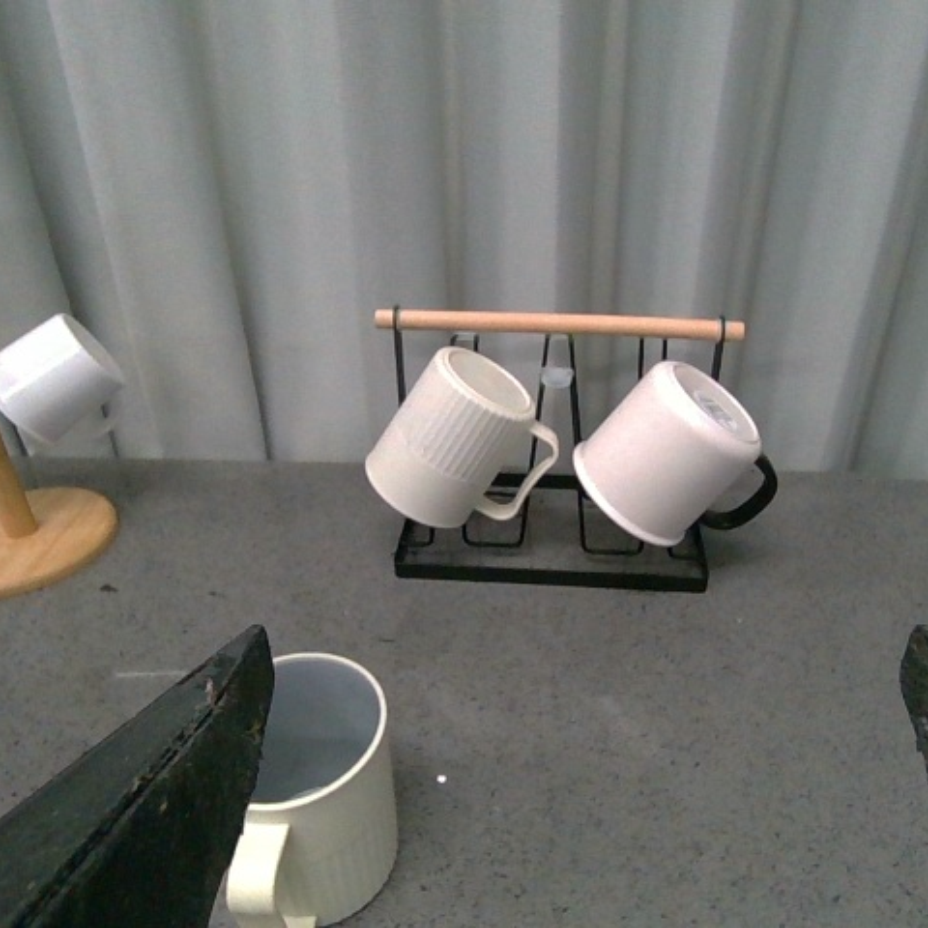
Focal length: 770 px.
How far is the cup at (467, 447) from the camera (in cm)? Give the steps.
Real size ≈ 11.7 cm
Endpoints: (419, 520), (513, 379)
Apparent size = √((513 - 419)² + (520 - 379)²) = 169 px
Depth = focal length · real size / apparent size = 770 · 11.7 / 169 = 53.3 cm
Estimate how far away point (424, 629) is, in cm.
51.7
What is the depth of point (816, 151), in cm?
59.1
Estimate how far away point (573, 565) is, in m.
0.571
